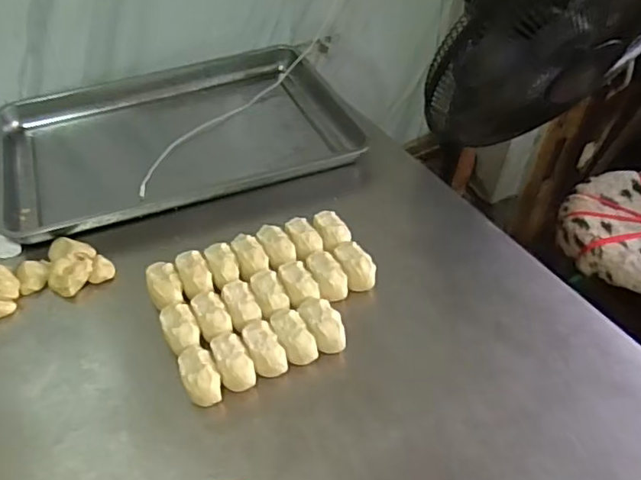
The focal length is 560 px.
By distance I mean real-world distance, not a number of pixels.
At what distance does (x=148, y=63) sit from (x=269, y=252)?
60.0 cm

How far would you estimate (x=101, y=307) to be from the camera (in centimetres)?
76.4

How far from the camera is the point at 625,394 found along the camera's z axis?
0.674m

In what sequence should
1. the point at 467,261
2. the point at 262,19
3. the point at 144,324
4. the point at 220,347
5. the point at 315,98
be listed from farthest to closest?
1. the point at 262,19
2. the point at 315,98
3. the point at 467,261
4. the point at 144,324
5. the point at 220,347

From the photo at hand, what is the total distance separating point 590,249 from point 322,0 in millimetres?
743

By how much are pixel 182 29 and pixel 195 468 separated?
89.1cm

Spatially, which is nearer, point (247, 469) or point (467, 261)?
point (247, 469)

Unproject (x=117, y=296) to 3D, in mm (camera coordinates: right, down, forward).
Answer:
(-294, 82, 781)

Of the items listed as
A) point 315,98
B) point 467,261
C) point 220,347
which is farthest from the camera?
point 315,98

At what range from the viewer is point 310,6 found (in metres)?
1.260

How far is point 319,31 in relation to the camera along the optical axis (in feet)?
4.277

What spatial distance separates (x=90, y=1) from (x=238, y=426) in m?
0.831

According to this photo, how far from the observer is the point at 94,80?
1.112 metres

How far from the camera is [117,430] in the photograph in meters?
0.631

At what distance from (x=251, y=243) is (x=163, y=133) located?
50.6 centimetres

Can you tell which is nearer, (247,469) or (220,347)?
(247,469)

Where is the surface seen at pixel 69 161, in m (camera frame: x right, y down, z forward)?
(-0.516, -0.162, 1.108)

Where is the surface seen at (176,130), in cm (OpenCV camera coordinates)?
(-30.8, -23.4, 117.8)

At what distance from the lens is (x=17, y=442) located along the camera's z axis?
0.612 metres

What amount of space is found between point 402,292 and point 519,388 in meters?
0.188

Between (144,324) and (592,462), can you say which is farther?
(144,324)

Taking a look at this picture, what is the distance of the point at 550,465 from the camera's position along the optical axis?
61.1 cm

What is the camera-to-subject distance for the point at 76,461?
60.0 cm
